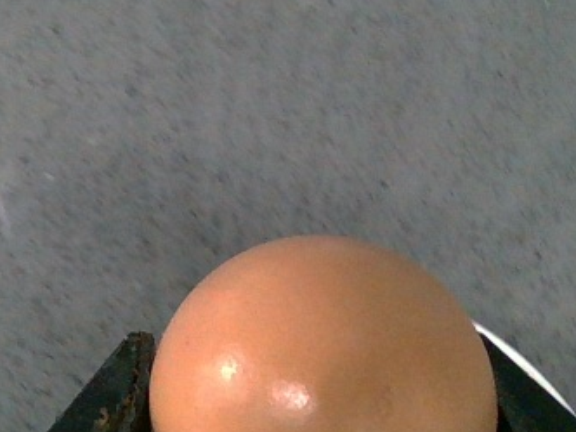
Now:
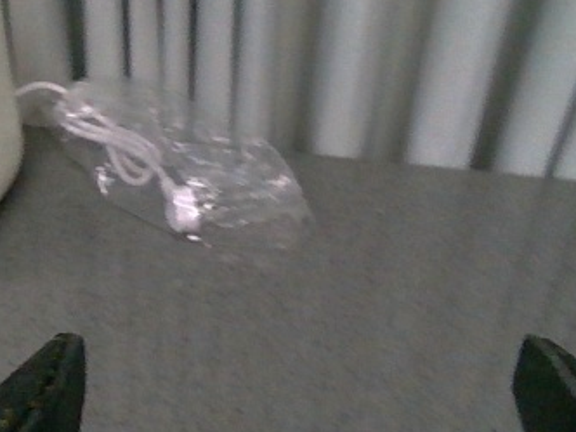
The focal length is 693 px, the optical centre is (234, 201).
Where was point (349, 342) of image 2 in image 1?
[547, 110]
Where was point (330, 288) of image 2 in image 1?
[525, 32]
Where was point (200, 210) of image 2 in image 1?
out of view
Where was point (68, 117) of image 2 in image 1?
out of view
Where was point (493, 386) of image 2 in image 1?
out of view
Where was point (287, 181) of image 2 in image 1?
out of view
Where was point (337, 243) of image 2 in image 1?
out of view
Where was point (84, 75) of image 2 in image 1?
out of view
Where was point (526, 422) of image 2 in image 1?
on the gripper
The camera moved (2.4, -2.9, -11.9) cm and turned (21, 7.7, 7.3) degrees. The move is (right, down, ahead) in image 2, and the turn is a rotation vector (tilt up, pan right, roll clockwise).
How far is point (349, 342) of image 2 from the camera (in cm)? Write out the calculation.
Same point in image 1: (547, 110)
Lens distortion: small
With the camera's turn undone = (547, 110) rotated by (-21, -7.7, -7.3) degrees = (445, 333)
Disparity in x = 445 - 349 = 96 px
Pixels from centre = 445 - 234 = 211 px
Depth = (focal length * move right - pixels from centre * move ahead) / disparity = (693 * 2.4 - 211 * (-11.9)) / 96 = (1663.2 - (-2510.9)) / 96 = 4174.1 / 96 = 43.5 cm
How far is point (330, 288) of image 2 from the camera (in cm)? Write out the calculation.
Same point in image 1: (525, 32)
Lens distortion: small
With the camera's turn undone = (525, 32) rotated by (-21, -7.7, -7.3) degrees = (408, 264)
Disparity in x = 408 - 330 = 78 px
Pixels from centre = 408 - 234 = 174 px
Depth = (focal length * move right - pixels from centre * move ahead) / disparity = (693 * 2.4 - 174 * (-11.9)) / 78 = (1663.2 - (-2070.6)) / 78 = 3733.8 / 78 = 47.9 cm
